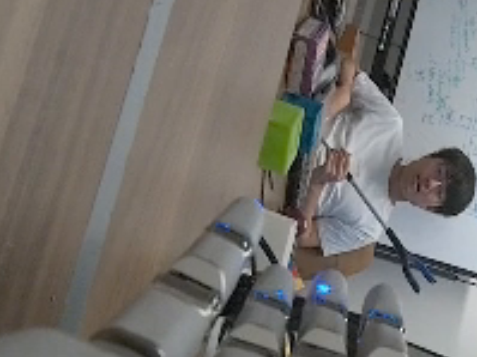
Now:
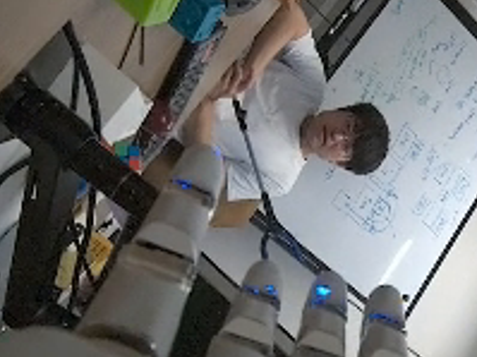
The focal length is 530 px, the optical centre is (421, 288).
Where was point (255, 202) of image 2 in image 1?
[374, 244]
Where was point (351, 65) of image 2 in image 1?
[409, 71]
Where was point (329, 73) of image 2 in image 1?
[392, 90]
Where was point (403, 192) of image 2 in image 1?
out of view
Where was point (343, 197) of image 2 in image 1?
hidden
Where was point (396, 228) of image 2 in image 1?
out of view
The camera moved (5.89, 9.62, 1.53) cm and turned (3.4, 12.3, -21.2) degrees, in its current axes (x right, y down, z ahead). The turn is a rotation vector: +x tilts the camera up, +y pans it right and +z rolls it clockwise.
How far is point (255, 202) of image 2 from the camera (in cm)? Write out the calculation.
Same point in image 1: (374, 244)
Lens distortion: small, but non-square pixels can throw off triangulation
Depth by eye: about 179.1 cm
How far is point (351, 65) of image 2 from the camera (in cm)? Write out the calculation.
Same point in image 1: (409, 71)
Lens distortion: small, but non-square pixels can throw off triangulation
Depth by eye: about 212.4 cm
